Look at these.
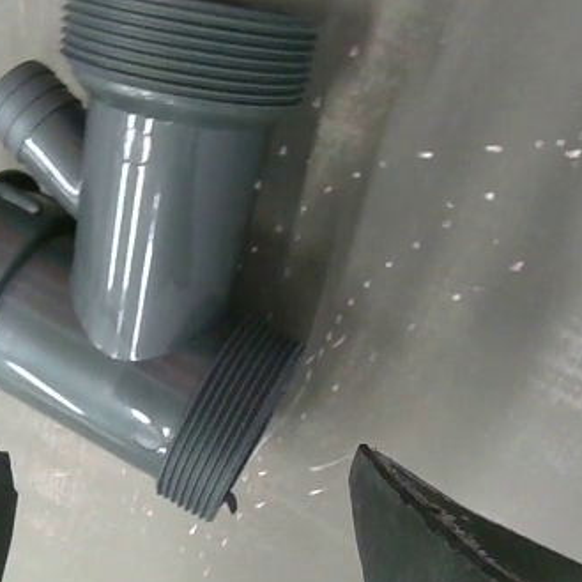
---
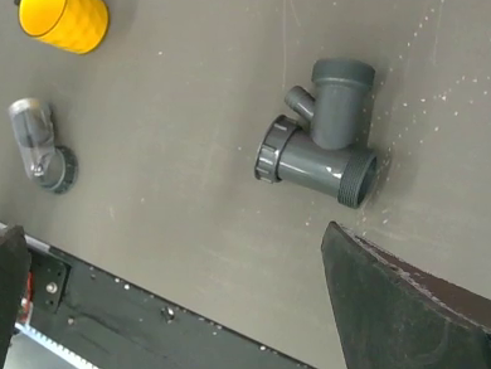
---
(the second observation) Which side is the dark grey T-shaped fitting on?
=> right
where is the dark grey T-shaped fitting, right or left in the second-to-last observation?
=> left
